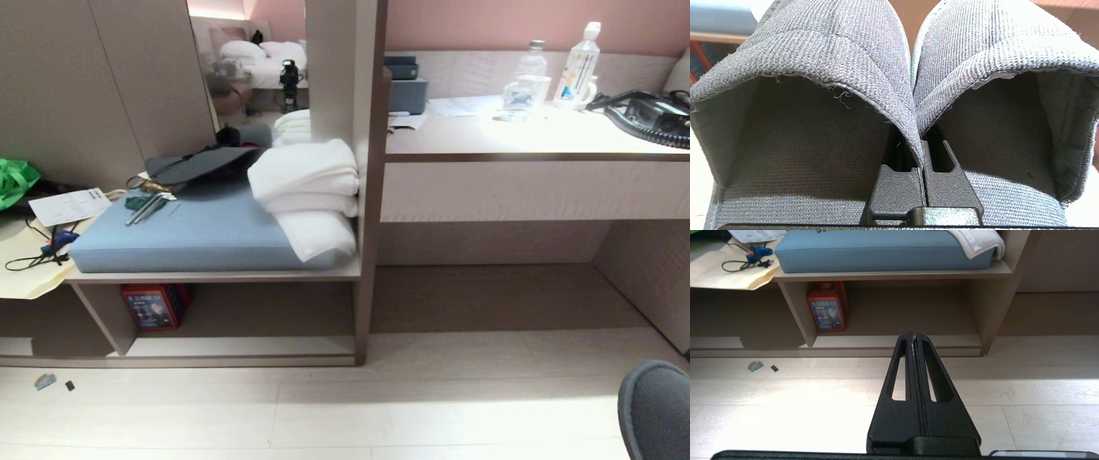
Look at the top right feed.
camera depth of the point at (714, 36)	27 in
